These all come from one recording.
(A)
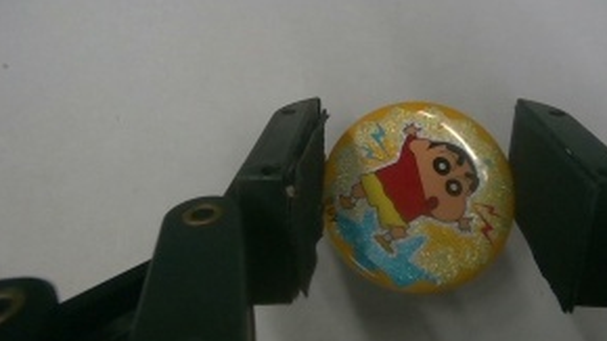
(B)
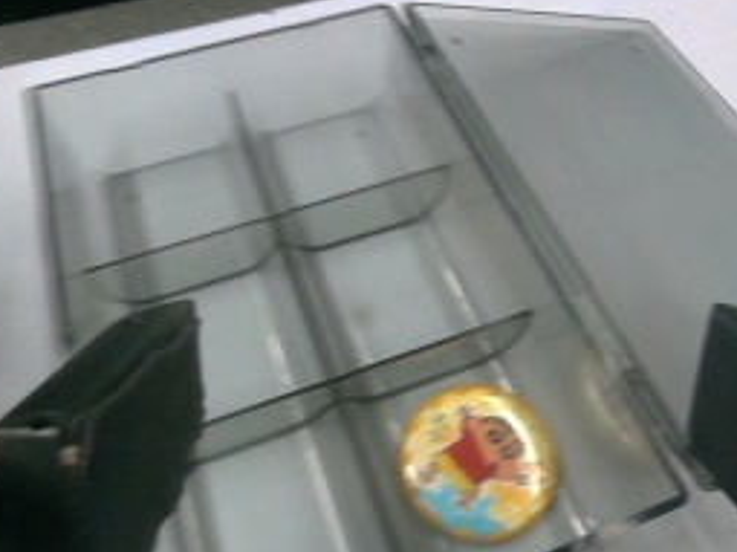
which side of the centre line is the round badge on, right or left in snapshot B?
right

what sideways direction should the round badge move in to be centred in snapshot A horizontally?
left

